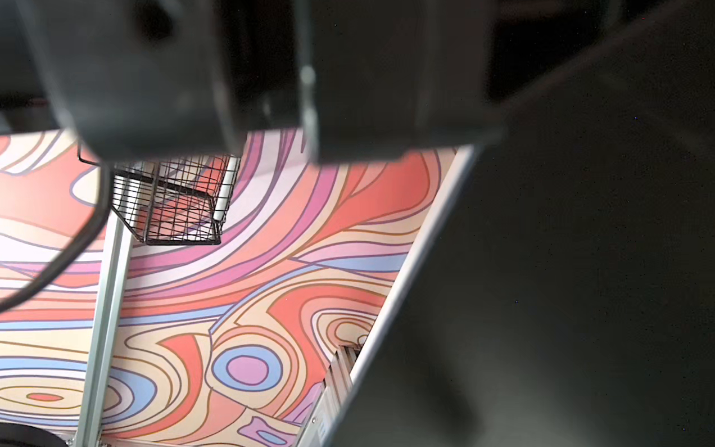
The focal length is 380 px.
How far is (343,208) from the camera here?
0.56m

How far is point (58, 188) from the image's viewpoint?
1.452 ft

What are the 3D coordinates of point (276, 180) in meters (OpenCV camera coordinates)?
(-0.116, -0.053, 0.523)

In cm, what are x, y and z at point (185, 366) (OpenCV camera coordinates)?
(-28.7, 22.2, 58.1)

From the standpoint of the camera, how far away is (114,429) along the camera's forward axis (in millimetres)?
589

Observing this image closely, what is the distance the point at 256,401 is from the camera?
0.64 meters

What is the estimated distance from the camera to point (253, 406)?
64.8 cm

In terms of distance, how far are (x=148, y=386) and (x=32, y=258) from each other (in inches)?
10.09

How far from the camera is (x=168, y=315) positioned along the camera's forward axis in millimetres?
545

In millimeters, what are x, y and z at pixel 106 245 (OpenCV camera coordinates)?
(-339, 28, 476)

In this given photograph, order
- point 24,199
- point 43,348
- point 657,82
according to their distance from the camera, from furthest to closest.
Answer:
1. point 43,348
2. point 24,199
3. point 657,82

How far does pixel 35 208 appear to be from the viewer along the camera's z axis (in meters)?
0.44

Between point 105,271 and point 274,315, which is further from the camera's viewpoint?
point 274,315

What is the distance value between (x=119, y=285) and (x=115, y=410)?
0.25 meters

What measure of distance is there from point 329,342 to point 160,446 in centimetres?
36.5

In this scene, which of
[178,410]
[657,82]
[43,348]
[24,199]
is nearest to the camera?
[657,82]

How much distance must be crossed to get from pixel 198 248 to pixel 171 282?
0.218 ft

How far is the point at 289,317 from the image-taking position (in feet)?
1.97

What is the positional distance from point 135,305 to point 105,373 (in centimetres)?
11.2

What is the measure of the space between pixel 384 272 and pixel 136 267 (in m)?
0.38

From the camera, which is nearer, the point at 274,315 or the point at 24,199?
the point at 24,199

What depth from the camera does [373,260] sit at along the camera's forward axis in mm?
604
